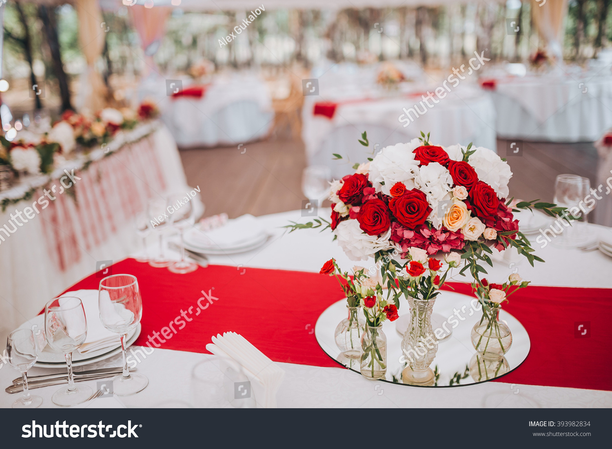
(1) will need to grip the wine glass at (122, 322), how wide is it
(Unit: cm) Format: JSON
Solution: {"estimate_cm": 6.6}
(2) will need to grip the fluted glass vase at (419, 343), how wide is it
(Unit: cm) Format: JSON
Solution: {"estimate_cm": 6.6}
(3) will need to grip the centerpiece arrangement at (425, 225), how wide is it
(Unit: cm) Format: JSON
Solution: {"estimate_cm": 42.4}
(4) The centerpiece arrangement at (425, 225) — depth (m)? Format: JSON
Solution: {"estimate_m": 1.198}
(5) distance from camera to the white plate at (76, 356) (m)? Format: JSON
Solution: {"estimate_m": 1.322}
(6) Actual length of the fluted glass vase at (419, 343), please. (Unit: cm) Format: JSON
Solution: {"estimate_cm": 15.8}
